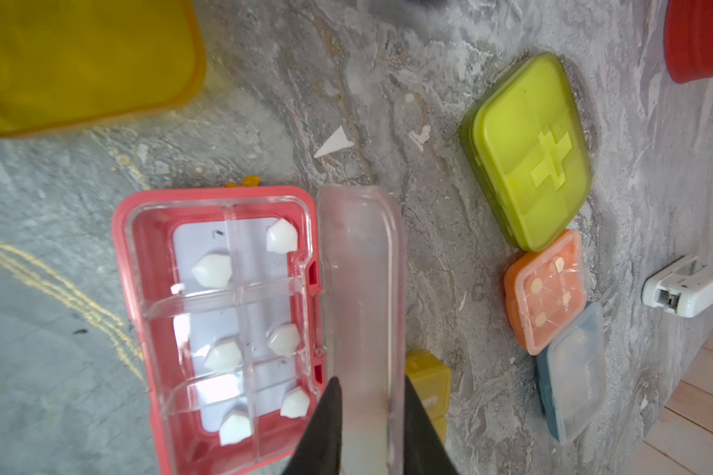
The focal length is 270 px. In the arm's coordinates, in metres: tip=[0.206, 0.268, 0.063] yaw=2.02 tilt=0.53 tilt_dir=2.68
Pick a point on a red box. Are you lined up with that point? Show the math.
Red box: at (122, 252)
Where the gripper would land: (331, 326)
Gap right in the image ≈ -0.074 m
Gap up in the image ≈ 0.047 m
Image right, in the arm's axes = (cos(yaw), sin(yaw)) = (cos(2.02), sin(2.02)) = (-0.434, 0.901)
Image up, in the arm's axes = (-sin(yaw), cos(yaw)) = (-0.901, -0.434)
Move = gap right × image right + gap up × image up = -0.074 × (-0.434, 0.901) + 0.047 × (-0.901, -0.434) = (-0.010, -0.087) m
New position = tip + move = (0.206, 0.268) + (-0.010, -0.087) = (0.196, 0.181) m
Distance to move = √((-0.010)² + (-0.087)²) = 0.088 m
Lined up (within 0.02 m)? 0.088 ≥ 0.02, so no
